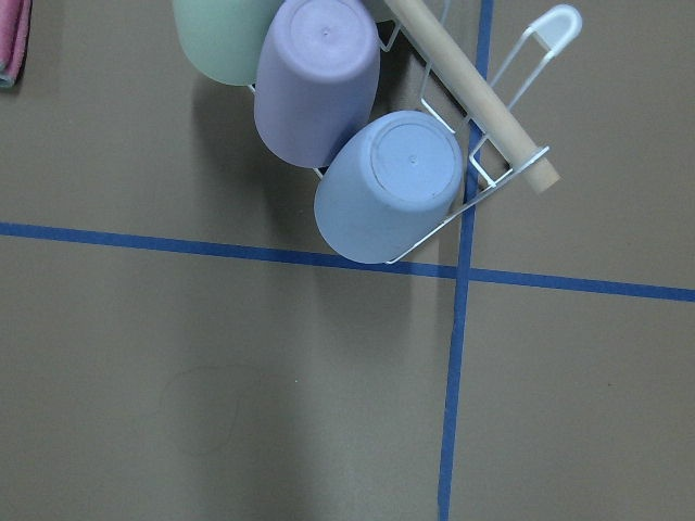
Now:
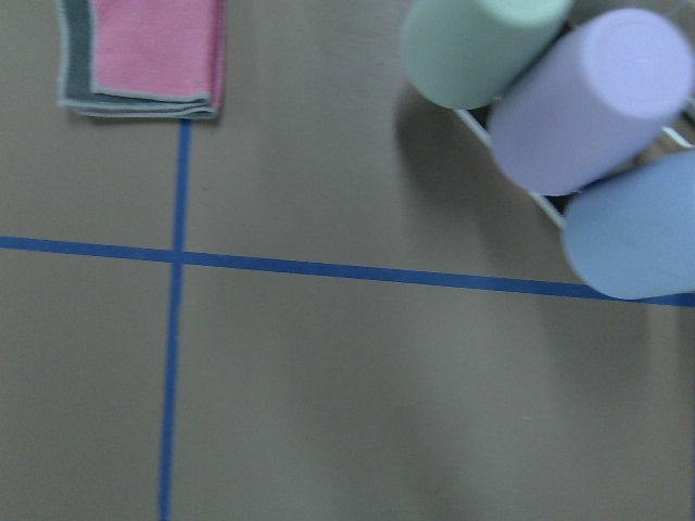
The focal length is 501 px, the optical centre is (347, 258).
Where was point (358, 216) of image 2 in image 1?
[152, 187]
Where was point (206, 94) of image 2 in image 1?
[2, 62]
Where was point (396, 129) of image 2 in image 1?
[192, 106]
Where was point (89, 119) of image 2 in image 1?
out of view
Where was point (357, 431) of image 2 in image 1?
[142, 395]
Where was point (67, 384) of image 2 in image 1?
out of view
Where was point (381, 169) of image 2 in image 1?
[176, 143]
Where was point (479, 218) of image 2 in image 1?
[266, 193]
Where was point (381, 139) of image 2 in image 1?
[177, 115]
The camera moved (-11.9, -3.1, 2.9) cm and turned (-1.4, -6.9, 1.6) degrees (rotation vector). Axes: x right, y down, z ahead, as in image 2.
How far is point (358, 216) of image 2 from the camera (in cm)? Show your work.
Same point in image 1: (152, 187)
Lens distortion: small
Without the rotation = (152, 187) rotated by (1.4, 6.9, -1.6) degrees = (216, 182)
Parallax in x = 216 - 358 = -142 px
Pixels from centre = 216 - 347 = -131 px
Depth = (focal length · move right - pixels from centre · move ahead) / parallax = (501 · (-11.9) - (-131) · 2.9) / (-142) = (-5961.9 - (-379.9)) / (-142) = -5582 / (-142) = 39.3 cm
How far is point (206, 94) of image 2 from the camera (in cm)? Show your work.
Same point in image 1: (2, 62)
Lens distortion: small
Without the rotation = (2, 62) rotated by (1.4, 6.9, -1.6) degrees = (77, 71)
Parallax in x = 77 - 206 = -129 px
Pixels from centre = 77 - 347 = -270 px
Depth = (focal length · move right - pixels from centre · move ahead) / parallax = (501 · (-11.9) - (-270) · 2.9) / (-129) = (-5961.9 - (-783)) / (-129) = -5178.9 / (-129) = 40.1 cm
